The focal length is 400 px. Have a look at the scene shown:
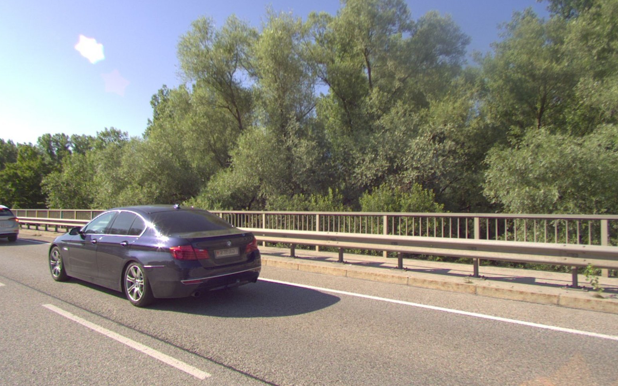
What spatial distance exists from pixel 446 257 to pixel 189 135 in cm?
2139

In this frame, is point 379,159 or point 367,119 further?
point 367,119

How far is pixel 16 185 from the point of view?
42.2 meters

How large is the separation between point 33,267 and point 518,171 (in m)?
15.3

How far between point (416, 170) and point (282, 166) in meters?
6.98

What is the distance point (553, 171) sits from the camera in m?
13.7

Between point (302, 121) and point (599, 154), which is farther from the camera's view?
point (302, 121)

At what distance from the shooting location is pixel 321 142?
866 inches

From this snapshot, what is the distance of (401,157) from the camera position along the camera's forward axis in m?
20.3

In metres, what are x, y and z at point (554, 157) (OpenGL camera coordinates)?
(7.80, 1.10, -13.36)

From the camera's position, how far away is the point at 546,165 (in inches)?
518

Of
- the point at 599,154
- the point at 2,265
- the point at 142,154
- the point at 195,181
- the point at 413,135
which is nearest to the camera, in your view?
the point at 2,265

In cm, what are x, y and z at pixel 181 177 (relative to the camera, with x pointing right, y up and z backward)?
(-780, 95, -2373)

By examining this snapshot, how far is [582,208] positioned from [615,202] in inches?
33.3

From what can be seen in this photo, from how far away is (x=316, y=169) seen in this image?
2054cm

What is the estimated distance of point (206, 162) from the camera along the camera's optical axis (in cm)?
2778

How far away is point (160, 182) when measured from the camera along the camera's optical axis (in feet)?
72.2

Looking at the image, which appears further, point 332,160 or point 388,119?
point 388,119

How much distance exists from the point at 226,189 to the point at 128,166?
222 inches

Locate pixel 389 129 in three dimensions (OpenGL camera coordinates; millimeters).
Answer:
(4411, 3398, -22470)

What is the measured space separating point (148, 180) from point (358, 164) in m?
13.1

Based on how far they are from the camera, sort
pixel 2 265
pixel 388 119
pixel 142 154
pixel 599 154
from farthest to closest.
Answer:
1. pixel 388 119
2. pixel 142 154
3. pixel 599 154
4. pixel 2 265

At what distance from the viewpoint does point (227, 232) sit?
18.4 ft
